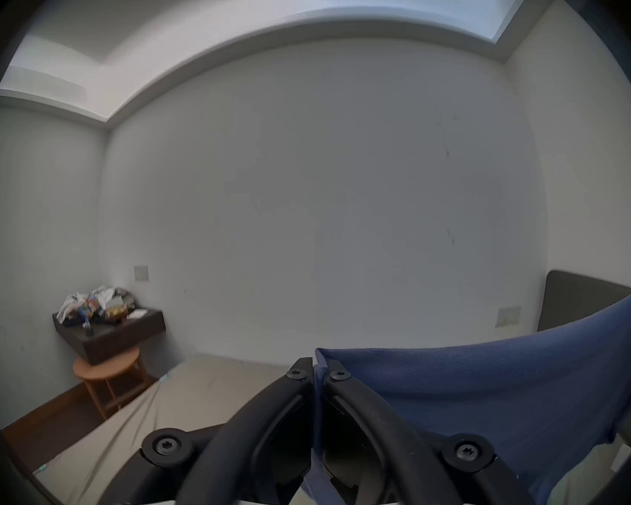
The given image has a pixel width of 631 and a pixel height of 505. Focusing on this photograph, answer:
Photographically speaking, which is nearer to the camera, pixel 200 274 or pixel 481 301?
pixel 481 301

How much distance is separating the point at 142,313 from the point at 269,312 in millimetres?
891

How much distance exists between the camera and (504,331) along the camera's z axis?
75.9 centimetres

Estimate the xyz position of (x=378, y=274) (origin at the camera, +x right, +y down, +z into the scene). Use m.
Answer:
(0.267, 0.092, 0.869)

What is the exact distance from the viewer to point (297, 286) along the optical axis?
0.932 m

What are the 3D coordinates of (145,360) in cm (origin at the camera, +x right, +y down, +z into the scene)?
(-139.3, 84.9, 121.6)

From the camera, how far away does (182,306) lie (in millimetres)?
1065

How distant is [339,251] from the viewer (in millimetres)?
893

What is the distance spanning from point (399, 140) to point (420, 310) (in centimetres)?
76.0

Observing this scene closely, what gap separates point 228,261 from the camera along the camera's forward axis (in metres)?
0.986

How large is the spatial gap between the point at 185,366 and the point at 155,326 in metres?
0.362

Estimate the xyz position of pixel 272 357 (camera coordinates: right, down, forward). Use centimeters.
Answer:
(-22.4, 53.3, 98.1)

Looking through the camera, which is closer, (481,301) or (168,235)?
(481,301)

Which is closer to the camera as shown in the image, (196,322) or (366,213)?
(366,213)

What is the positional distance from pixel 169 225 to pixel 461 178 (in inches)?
60.24

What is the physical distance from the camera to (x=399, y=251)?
2.786 ft

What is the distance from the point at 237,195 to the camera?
0.959 m

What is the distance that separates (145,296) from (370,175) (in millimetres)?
1546

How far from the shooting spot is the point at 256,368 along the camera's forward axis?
0.943 metres

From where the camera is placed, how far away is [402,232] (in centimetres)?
84.3

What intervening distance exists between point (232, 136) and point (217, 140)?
0.092 metres
